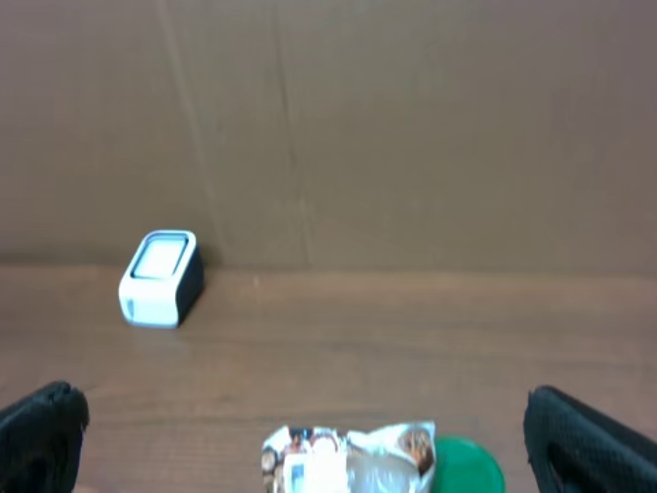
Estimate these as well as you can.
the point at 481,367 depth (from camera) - 508 mm
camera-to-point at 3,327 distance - 659 mm
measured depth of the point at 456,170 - 593 mm
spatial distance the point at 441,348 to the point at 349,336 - 114 mm
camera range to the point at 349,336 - 573 mm
